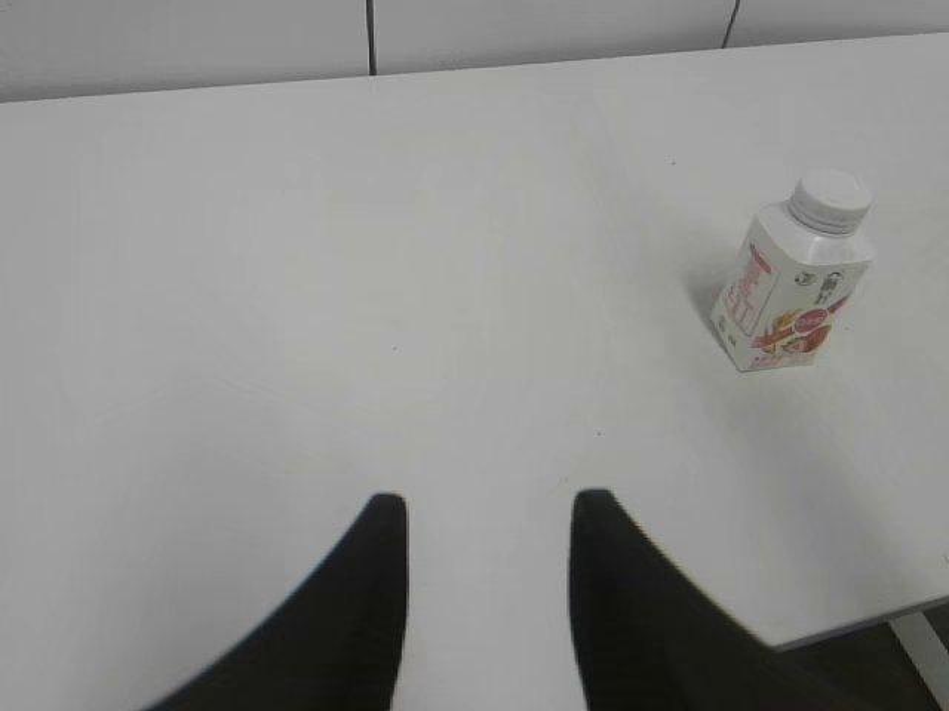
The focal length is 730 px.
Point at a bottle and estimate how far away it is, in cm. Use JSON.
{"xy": [788, 289], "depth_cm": 34.1}
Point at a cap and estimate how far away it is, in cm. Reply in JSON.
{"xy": [828, 202], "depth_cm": 32.1}
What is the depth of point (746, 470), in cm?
34.6
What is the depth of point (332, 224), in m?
0.46
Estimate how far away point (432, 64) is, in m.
0.60
